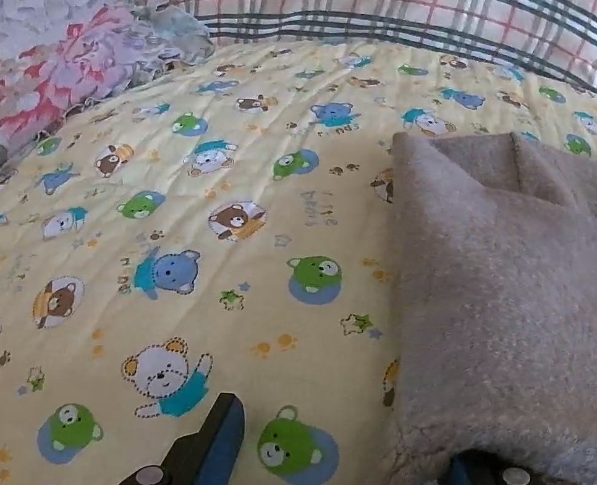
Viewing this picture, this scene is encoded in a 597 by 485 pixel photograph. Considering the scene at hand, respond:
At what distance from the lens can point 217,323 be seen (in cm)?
14.4

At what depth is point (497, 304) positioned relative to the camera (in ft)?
0.331

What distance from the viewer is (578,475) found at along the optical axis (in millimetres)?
61

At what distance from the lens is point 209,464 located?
7.9 centimetres

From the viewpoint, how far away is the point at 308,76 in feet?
0.996

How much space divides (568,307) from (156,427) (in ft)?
0.469

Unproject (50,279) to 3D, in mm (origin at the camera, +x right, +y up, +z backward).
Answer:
(-128, -14, -166)

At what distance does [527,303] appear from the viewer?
0.100 metres

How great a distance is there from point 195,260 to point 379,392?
10.0 centimetres

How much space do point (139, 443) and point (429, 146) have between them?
0.194 meters

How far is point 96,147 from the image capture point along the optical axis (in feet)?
0.837

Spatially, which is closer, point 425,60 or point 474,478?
point 474,478

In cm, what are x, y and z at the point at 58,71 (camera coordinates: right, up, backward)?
(-22.3, 16.7, -27.8)

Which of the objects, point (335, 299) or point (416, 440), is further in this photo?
point (335, 299)

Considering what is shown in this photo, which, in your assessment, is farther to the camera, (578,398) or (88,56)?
(88,56)

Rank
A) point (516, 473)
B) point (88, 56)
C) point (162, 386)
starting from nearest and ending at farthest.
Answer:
point (516, 473) < point (162, 386) < point (88, 56)

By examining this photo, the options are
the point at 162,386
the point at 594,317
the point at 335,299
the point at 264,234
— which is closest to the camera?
the point at 594,317

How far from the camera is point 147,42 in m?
0.362

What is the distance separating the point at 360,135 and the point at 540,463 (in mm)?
208

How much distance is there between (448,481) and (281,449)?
0.054m

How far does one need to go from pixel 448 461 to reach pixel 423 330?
0.131 ft

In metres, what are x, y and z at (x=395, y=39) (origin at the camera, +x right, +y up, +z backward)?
(0.093, 0.213, -0.346)

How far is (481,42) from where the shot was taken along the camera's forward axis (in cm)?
31.7
